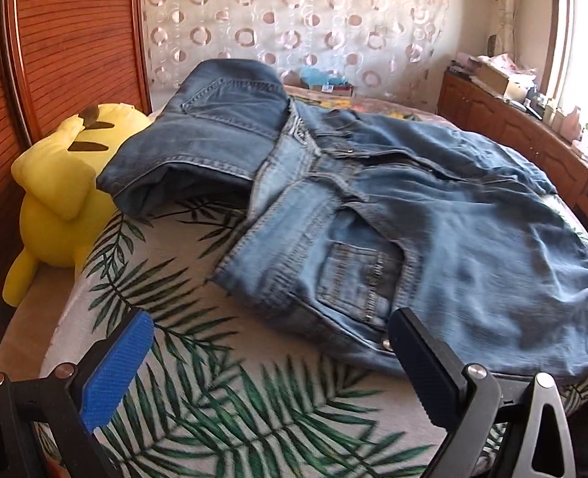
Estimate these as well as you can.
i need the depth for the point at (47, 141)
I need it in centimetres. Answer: Approximately 33.2cm.
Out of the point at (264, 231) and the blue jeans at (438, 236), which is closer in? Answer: Going with the point at (264, 231).
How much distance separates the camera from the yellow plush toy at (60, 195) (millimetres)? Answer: The camera is 322mm from the yellow plush toy at (60, 195).
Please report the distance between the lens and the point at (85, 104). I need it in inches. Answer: Roughly 23.9in from the viewpoint.
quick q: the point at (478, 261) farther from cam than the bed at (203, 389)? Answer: Yes
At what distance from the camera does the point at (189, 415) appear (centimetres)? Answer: 11.9cm from the camera.
